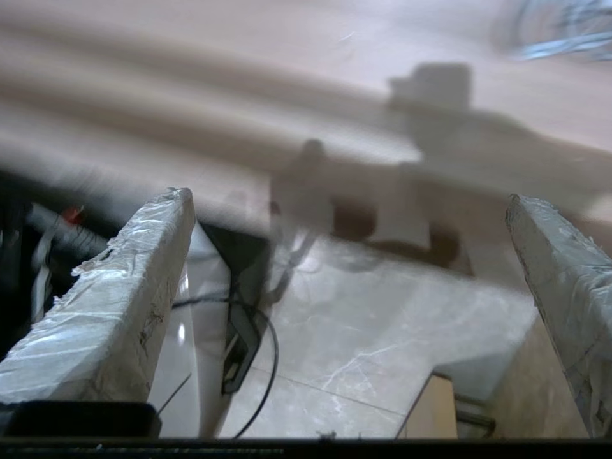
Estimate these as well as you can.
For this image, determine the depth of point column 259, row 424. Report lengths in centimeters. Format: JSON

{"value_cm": 94.8}

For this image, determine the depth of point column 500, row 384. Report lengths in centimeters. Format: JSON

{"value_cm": 75.1}

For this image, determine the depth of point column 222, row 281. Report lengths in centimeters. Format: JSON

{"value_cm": 54.4}

